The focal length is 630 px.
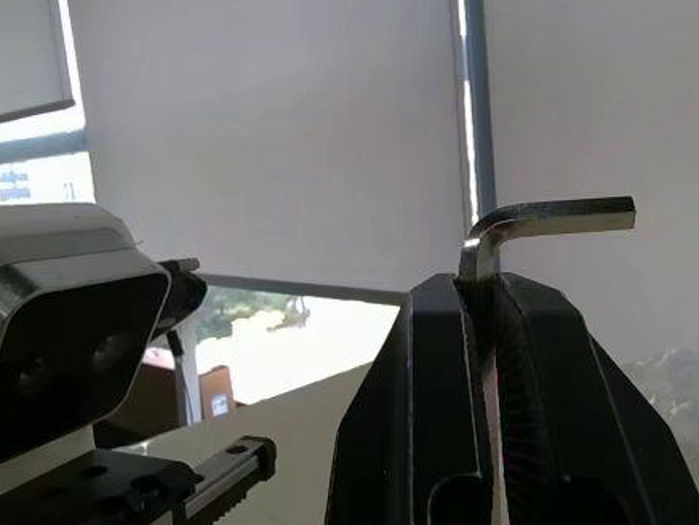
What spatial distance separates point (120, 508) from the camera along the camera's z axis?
0.422 ft

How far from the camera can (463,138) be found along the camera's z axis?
0.858 m

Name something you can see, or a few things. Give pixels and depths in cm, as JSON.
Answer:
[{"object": "loose hex key", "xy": [544, 221], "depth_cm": 9.9}]

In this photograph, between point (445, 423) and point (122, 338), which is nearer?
point (445, 423)

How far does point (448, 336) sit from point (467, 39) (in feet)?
2.730

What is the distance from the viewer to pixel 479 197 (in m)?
0.861

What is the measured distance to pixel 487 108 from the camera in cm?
83.3

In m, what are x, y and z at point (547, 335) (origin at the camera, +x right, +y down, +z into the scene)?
(0.023, 0.008, 0.072)

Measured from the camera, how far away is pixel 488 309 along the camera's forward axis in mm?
93

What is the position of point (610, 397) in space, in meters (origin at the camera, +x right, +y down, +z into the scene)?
(0.028, 0.014, 0.066)

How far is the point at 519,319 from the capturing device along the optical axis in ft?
0.253

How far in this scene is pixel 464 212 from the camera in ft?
2.871

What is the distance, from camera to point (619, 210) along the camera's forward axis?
0.101 m

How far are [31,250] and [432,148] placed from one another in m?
0.807

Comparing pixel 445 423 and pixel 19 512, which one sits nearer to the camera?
pixel 445 423

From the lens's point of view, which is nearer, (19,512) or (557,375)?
(557,375)

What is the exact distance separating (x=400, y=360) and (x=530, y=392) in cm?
1.5
